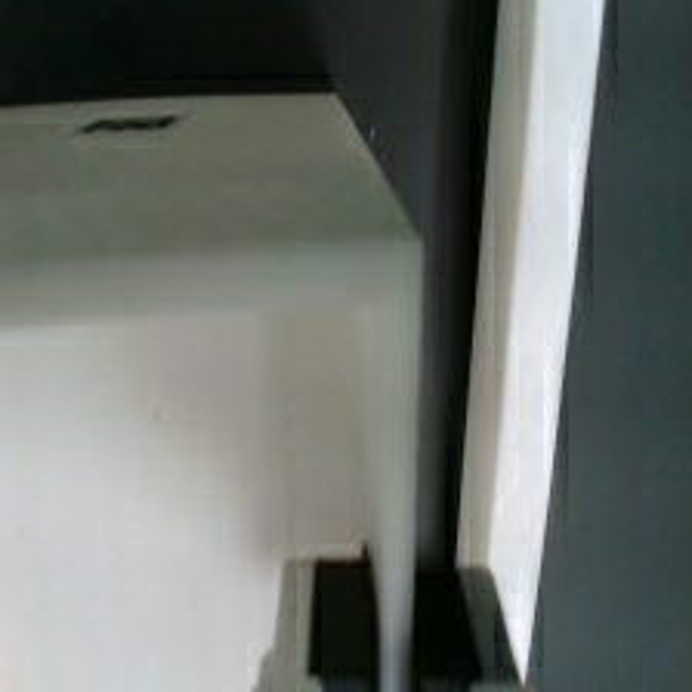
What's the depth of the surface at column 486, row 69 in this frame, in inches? 6.9 inches
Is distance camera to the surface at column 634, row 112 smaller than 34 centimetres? Yes
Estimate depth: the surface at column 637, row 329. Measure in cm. 20.1 centimetres
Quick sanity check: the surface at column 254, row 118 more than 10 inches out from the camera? No
